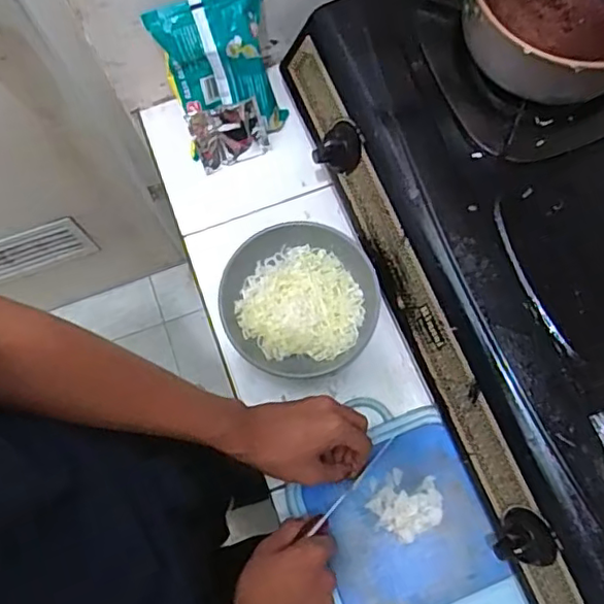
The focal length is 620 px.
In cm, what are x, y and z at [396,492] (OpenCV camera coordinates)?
(9.4, 19.0, 61.8)

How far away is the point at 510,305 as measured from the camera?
561 millimetres

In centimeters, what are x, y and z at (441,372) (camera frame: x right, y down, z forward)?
(13.6, 6.9, 60.1)

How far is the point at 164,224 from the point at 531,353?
0.873 m

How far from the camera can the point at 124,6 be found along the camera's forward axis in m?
0.587

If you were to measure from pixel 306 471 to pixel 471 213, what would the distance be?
0.931 ft

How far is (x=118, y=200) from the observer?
1096 millimetres

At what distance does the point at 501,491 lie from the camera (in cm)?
57.5

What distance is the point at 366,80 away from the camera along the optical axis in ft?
2.071

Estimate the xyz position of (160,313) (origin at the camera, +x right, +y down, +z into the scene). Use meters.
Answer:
(-0.339, 0.028, 1.479)

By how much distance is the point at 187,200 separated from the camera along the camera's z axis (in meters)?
0.808

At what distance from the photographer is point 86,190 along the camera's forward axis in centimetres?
103.4

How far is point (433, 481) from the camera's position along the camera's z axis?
61.7 centimetres

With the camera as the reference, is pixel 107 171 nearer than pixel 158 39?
No

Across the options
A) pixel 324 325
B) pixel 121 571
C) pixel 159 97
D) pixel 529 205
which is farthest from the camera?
pixel 159 97

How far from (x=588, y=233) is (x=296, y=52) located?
0.358 meters

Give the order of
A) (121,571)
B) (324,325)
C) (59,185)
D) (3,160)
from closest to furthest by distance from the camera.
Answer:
(121,571) < (324,325) < (3,160) < (59,185)

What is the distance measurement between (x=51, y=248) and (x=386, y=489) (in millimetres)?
848

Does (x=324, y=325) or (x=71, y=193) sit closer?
(x=324, y=325)

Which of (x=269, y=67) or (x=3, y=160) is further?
(x=3, y=160)

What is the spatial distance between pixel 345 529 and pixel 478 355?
218 mm

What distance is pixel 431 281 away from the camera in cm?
58.8

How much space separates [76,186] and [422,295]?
66.4 cm
